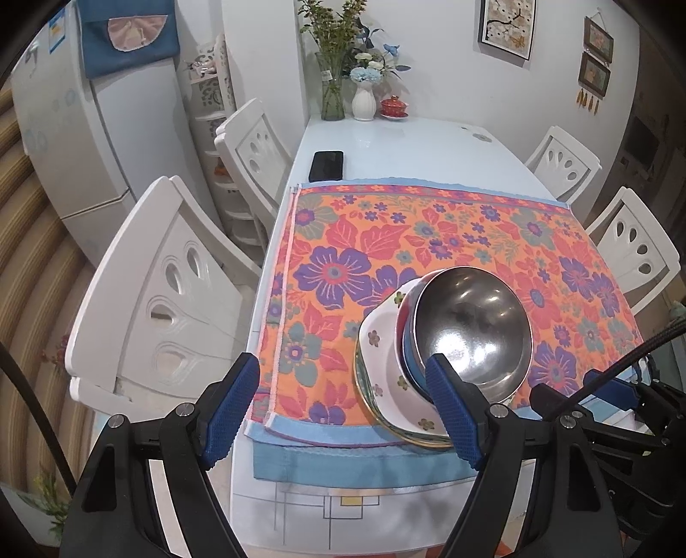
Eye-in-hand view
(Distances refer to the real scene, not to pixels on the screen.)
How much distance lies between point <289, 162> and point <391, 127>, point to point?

around 38.9 cm

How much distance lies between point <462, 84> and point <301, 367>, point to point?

around 120.0 cm

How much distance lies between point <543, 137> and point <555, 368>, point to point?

around 130.0 cm

